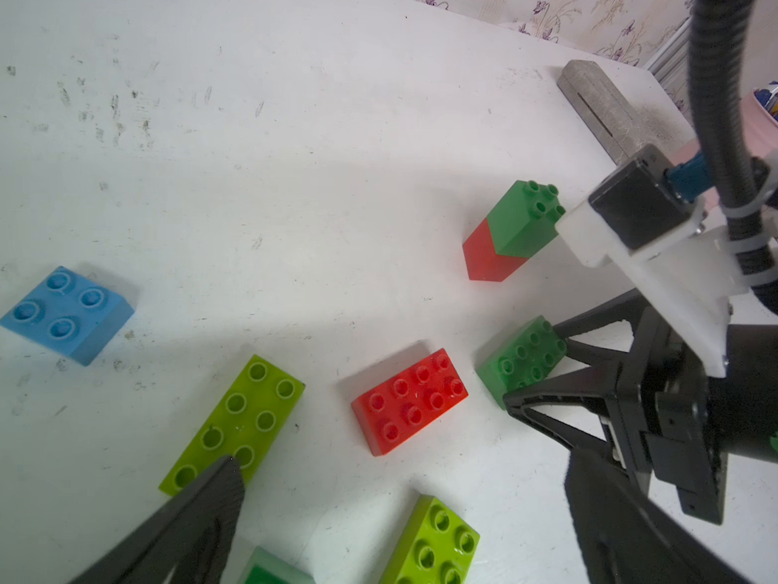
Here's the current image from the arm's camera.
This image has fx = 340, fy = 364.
Operator: Which way should the green toy brick at 528,210 slide to reach the nearer side edge of the photo, left or right?
A) right
B) left
Robot: A)
Operator: Reading the image from right to left, which do you come to first, the lime green lego brick at 246,420 or the green toy brick at 528,210?
A) the lime green lego brick
B) the green toy brick
Robot: B)
Operator: In this photo, which way should my eyes move to go from the blue brick at 70,314 to the lime green lego brick at 246,420, right or left?
A) left
B) right
Robot: B)
Operator: Suppose a half-photo thumbnail must exclude the blue brick at 70,314. Which half, left or right, should it show?
A) right
B) left
Robot: A)
